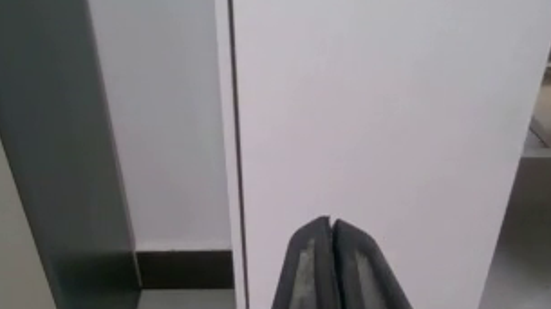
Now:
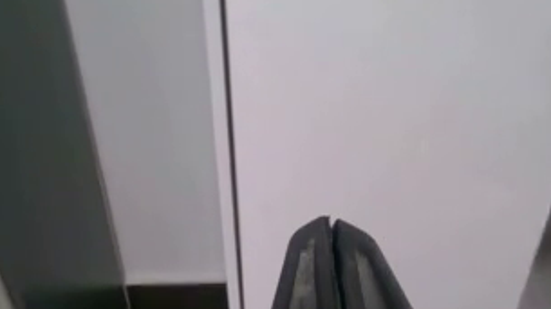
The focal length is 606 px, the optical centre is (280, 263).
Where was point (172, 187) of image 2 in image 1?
[180, 159]
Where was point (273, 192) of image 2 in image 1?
[271, 146]
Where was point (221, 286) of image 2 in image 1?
[226, 253]
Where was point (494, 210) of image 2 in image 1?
[467, 164]
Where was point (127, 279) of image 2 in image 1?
[137, 246]
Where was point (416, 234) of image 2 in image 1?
[399, 186]
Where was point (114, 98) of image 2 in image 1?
[127, 74]
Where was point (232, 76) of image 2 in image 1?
[235, 40]
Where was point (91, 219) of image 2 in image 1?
[105, 186]
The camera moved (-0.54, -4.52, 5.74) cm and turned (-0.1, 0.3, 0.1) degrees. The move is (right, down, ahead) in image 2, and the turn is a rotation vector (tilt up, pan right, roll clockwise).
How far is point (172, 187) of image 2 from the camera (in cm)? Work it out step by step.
Same point in image 1: (180, 159)
Lens distortion: small
Without the rotation = (180, 159) rotated by (0.1, -0.3, -0.1) degrees = (177, 158)
Disparity in y = 158 - 187 = -29 px
Pixels from centre = 158 - 263 = -105 px
Depth = (focal length * move down - pixels from centre * move ahead) / disparity = (606 * (-4.52) - (-105) * 5.74) / (-29) = (-2739.12 - (-602.7)) / (-29) = -2136.42 / (-29) = 73.7 cm
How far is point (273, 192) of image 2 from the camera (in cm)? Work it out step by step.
Same point in image 1: (271, 146)
Lens distortion: small
Without the rotation = (271, 146) rotated by (0.1, -0.3, -0.1) degrees = (268, 145)
Disparity in y = 145 - 192 = -47 px
Pixels from centre = 145 - 263 = -118 px
Depth = (focal length * move down - pixels from centre * move ahead) / disparity = (606 * (-4.52) - (-118) * 5.74) / (-47) = (-2739.12 - (-677.32)) / (-47) = -2061.8 / (-47) = 43.9 cm
